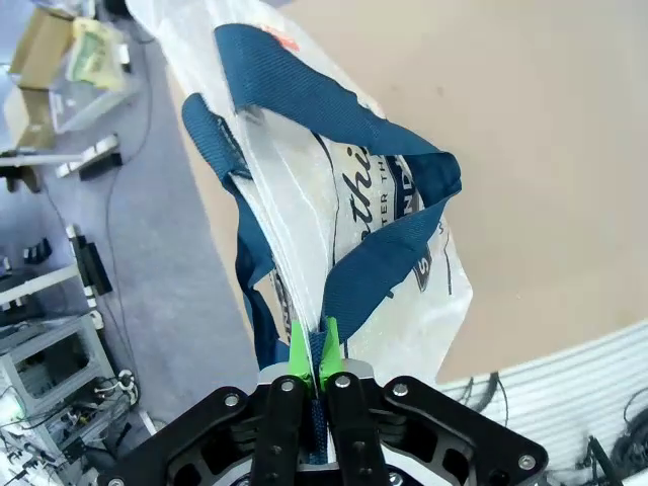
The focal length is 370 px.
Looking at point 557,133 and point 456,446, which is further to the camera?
point 557,133

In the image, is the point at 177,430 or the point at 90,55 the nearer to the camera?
the point at 177,430

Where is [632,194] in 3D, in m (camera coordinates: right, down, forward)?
(0.447, -0.077, 0.393)

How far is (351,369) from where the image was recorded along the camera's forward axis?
118 millimetres

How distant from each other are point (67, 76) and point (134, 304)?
3.968ft

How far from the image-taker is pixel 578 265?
0.436m

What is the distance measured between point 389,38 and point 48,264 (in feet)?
8.142

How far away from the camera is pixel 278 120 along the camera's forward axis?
0.441ft

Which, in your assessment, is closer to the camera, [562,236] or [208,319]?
[562,236]

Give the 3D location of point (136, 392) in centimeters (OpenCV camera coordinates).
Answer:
(-114.6, 88.1, 192.4)

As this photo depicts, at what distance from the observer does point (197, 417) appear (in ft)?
0.308

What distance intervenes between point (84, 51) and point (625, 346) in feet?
6.579

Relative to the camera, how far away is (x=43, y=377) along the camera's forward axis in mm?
1803

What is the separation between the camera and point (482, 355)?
0.497m

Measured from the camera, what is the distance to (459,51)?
1.353 feet

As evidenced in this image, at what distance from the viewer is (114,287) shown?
1806 mm

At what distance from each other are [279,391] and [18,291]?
1912 millimetres
